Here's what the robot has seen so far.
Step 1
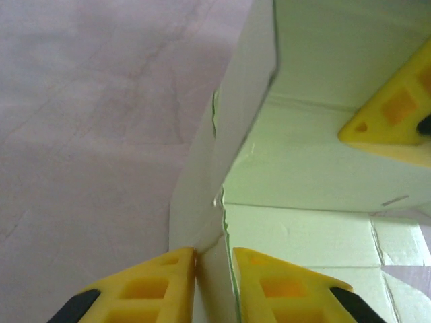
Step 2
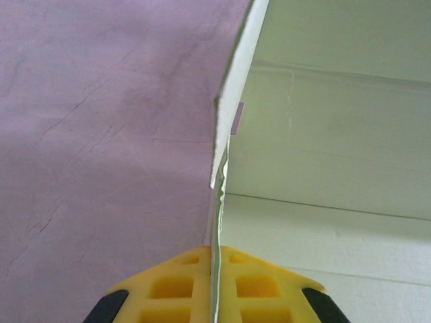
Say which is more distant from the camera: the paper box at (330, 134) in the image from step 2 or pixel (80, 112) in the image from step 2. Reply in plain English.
Pixel (80, 112) in the image from step 2, by depth.
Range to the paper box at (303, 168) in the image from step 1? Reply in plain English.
0.134m, roughly.
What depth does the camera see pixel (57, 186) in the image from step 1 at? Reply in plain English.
Maybe 0.157m.
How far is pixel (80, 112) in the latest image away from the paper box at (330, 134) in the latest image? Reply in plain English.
I get 0.159m.
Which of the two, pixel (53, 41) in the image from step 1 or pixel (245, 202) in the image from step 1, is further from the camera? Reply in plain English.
It would be pixel (53, 41) in the image from step 1.
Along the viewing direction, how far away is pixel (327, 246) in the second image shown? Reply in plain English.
Close to 0.158m.
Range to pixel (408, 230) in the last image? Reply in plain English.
0.168m.
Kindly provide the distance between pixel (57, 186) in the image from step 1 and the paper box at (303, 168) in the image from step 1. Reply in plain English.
Approximately 0.141m.
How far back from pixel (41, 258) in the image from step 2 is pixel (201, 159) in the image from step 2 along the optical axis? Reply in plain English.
The gap is 0.044m.
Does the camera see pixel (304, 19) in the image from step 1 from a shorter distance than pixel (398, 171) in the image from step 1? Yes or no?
Yes.
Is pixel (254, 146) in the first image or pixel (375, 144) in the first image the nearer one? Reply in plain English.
Pixel (375, 144) in the first image, it seems.
